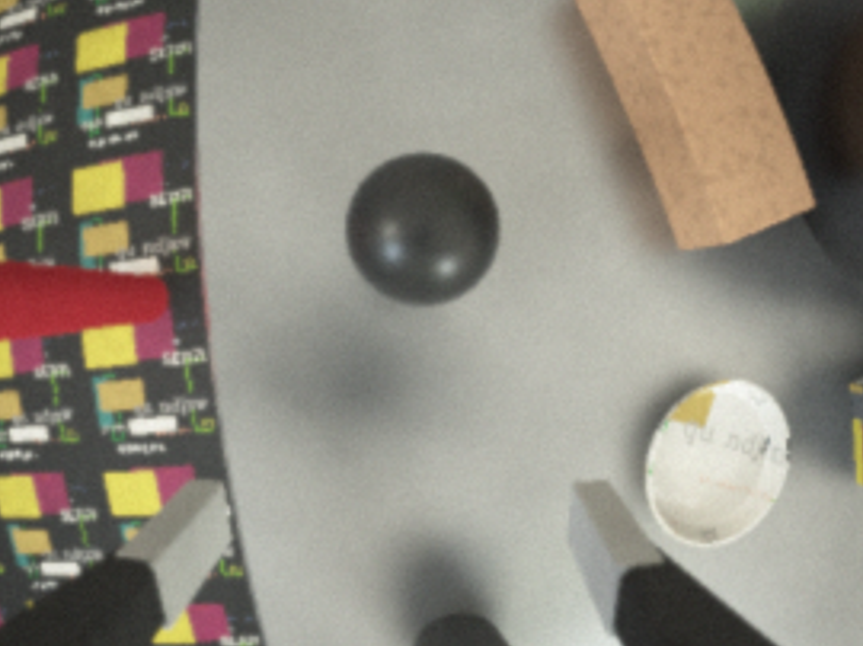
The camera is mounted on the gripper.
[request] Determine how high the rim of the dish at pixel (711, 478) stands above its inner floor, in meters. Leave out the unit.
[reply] 0.008
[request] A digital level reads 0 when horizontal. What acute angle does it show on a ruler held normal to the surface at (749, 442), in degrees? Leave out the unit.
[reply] 89
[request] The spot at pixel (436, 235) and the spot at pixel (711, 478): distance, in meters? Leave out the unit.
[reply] 0.137
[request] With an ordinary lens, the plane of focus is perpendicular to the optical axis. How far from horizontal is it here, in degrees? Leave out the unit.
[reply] 6
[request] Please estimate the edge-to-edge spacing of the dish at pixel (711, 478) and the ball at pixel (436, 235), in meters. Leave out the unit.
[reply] 0.079
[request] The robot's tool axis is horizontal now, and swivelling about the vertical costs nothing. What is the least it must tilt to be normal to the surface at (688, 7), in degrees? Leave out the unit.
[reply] 90
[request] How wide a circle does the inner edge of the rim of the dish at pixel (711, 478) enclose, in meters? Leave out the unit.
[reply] 0.058
